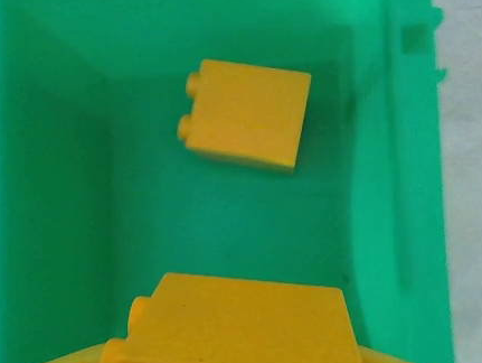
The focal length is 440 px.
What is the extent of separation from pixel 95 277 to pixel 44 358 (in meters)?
0.041

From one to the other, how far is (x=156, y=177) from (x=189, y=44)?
5.7 cm

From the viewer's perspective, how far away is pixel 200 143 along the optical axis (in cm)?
15.3

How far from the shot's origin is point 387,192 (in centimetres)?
11.0

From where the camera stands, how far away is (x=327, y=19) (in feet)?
0.474

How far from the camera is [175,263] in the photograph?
18.2 cm

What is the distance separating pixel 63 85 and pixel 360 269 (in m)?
0.123

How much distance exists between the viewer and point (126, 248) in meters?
0.184

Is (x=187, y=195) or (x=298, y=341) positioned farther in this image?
(x=187, y=195)

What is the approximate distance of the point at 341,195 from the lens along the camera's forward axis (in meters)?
0.177

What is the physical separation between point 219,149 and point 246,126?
0.012 m

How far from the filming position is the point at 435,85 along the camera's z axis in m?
0.105

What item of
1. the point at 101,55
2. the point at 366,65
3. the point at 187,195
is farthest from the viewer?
the point at 187,195

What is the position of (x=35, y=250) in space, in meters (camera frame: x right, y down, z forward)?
(-0.063, 0.021, 0.129)

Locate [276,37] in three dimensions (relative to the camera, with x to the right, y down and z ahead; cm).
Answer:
(1.2, -5.0, 15.6)

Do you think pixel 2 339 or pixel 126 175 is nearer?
pixel 2 339

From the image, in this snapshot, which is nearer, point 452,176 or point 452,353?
point 452,353

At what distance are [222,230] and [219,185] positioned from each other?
19 millimetres

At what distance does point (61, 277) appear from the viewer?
143mm

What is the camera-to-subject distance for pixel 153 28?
0.146 meters

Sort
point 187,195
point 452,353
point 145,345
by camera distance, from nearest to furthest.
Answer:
point 145,345 < point 452,353 < point 187,195

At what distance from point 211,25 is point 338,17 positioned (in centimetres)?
4.0

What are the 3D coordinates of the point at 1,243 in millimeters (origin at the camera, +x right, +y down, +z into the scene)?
(-64, 17, 113)
